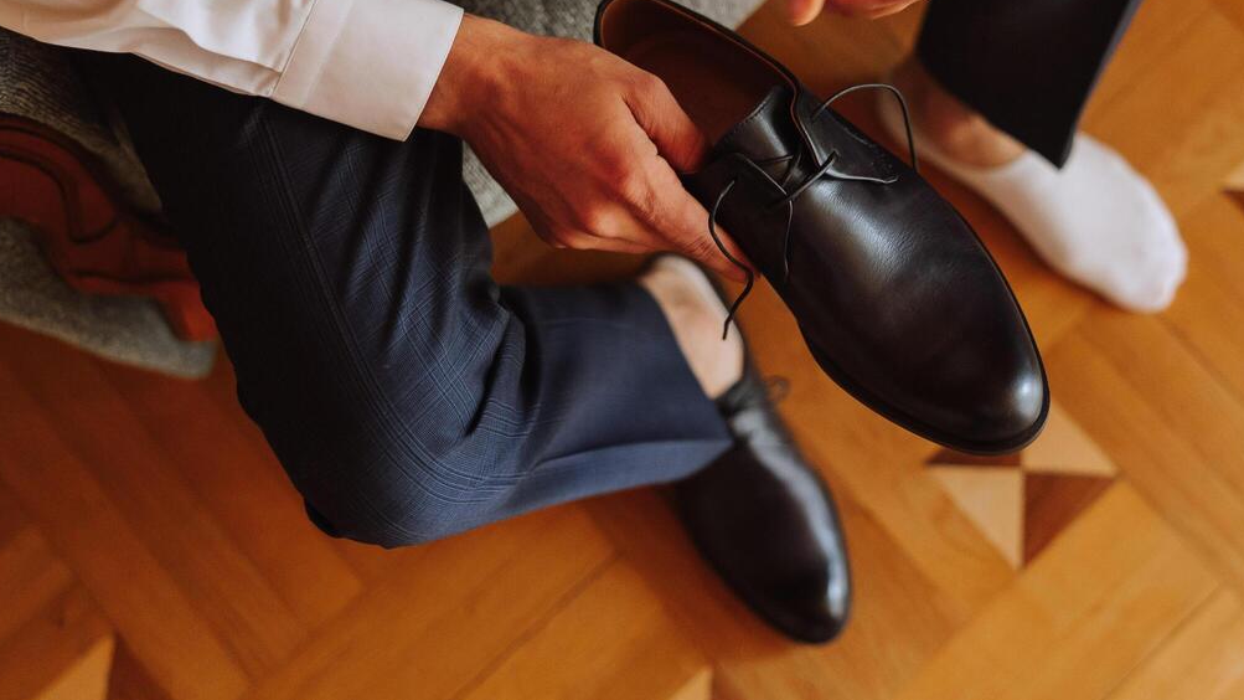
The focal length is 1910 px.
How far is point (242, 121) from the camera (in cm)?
81.2
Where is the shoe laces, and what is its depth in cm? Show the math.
Pixel: (799, 186)
Edge pixels: (721, 338), (894, 88)
Span in pixels = √((894 - 721)² + (338 - 88)²) = 304 px
Real span ≈ 13.1 cm
Distance = focal length × real span / span in pixels = 1910 × 13.1 / 304 = 82.3 cm
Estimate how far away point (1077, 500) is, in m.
1.087
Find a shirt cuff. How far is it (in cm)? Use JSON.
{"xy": [368, 51], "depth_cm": 79.5}
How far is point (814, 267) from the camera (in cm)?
82.9
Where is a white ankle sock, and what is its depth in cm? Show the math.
Pixel: (1080, 215)
Edge pixels: (879, 106), (1182, 273)
Span in pixels = √((1182 - 879)² + (273 - 106)²) = 346 px
Real span ≈ 20.0 cm
Distance = focal length × real span / span in pixels = 1910 × 20.0 / 346 = 110.4 cm
